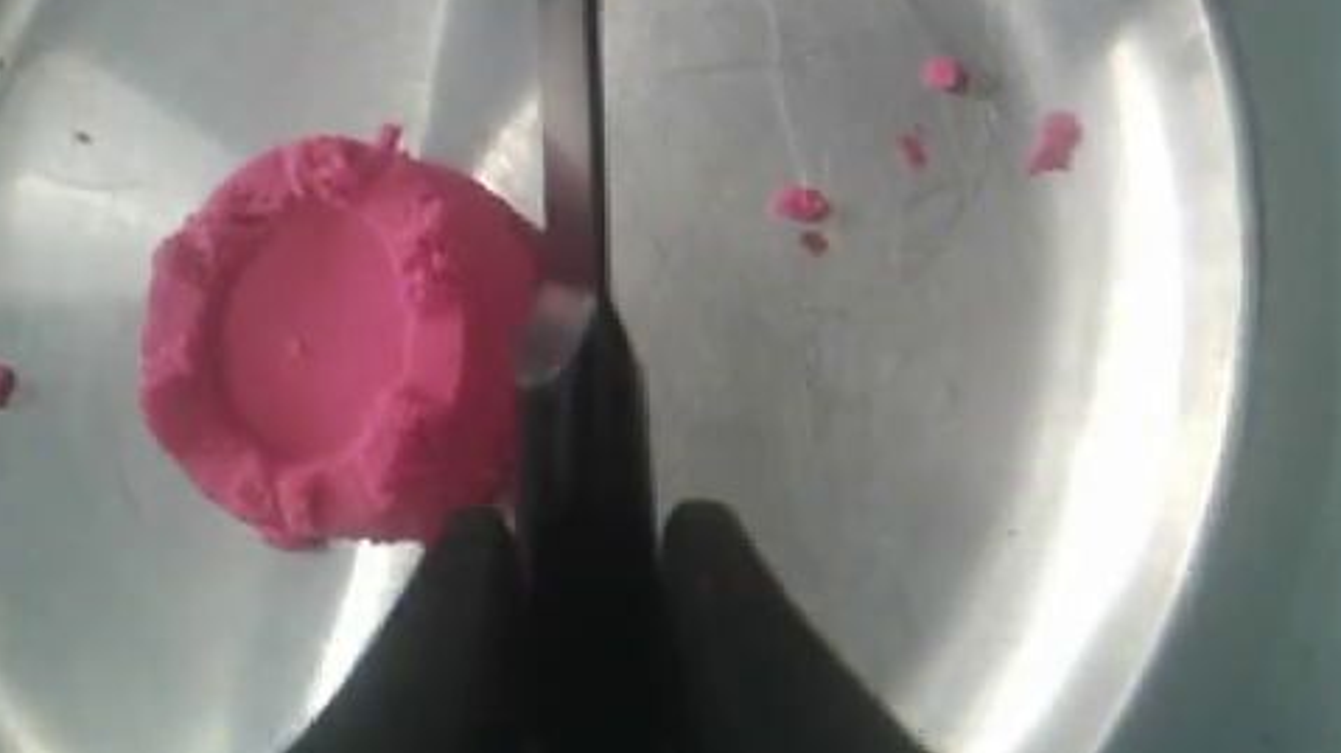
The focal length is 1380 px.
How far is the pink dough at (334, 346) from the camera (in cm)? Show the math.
Actual size ≈ 6.5 cm
Edges: (309, 544), (361, 141)
Size in the image = √((361 - 309)² + (544 - 141)²) = 406 px
Depth = focal length · actual size / size in the image = 1380 · 6.5 / 406 = 22.1 cm
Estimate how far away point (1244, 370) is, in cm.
18.7
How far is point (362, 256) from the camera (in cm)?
22.1
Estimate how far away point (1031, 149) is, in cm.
20.8
